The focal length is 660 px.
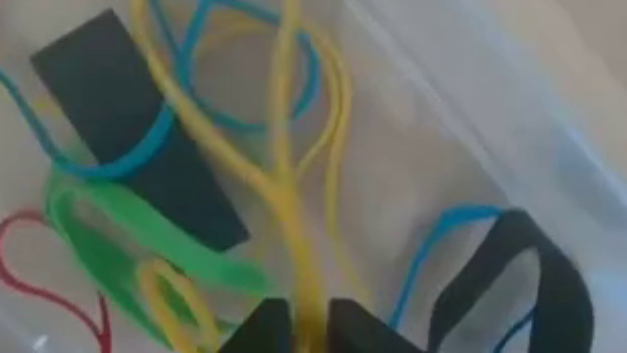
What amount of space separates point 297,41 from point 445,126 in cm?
3.9

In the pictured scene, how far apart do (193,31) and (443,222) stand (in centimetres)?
7.3

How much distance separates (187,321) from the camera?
0.148 m

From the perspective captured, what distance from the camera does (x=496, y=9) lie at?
151 millimetres

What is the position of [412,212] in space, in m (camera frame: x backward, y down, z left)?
(-0.161, 0.009, -0.023)

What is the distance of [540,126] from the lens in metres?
0.158

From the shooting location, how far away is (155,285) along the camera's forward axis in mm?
146

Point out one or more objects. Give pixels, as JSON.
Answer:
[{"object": "yellow rubber band", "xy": [242, 92]}]

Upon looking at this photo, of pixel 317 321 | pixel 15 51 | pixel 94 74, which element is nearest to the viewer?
pixel 317 321

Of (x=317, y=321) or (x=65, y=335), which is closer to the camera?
(x=317, y=321)

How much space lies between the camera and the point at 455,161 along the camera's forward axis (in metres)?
0.158

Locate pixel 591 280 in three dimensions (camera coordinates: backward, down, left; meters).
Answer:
(-0.168, 0.026, -0.068)

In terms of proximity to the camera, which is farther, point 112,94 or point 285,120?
point 285,120

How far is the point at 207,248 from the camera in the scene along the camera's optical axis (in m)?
0.139

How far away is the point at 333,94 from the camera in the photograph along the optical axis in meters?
0.152

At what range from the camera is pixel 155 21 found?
0.145m

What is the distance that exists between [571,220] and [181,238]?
9.3 cm

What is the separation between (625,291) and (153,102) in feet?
0.405
